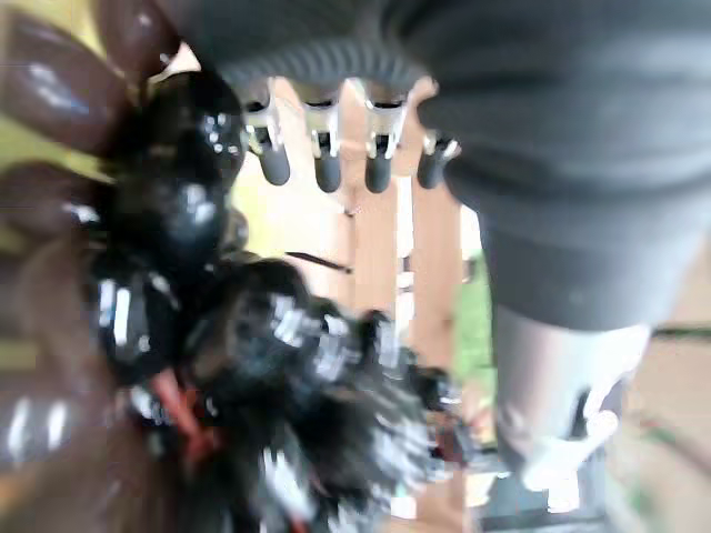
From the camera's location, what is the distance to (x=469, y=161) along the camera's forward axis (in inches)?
2.43

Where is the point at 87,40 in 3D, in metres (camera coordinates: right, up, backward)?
(-0.051, 0.046, -0.064)

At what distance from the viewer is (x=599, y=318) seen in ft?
0.23

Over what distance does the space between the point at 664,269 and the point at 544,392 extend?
4.3 cm

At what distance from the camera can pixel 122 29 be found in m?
0.07

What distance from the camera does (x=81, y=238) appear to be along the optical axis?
0.06 metres

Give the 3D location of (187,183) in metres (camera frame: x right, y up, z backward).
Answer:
(-0.034, 0.020, -0.067)

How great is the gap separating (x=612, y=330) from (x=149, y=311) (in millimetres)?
93

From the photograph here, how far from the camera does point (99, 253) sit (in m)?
0.06

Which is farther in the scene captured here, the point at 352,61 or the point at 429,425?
the point at 429,425

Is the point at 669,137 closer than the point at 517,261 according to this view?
Yes

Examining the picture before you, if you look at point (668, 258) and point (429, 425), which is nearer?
point (668, 258)

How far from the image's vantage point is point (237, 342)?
0.238ft

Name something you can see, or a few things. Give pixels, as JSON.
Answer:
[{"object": "dark grapes", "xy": [212, 334]}]

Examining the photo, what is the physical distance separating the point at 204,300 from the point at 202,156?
1.19 inches

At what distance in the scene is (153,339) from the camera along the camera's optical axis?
6.9cm

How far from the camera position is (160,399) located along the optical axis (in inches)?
2.96

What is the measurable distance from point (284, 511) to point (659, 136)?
0.308 feet
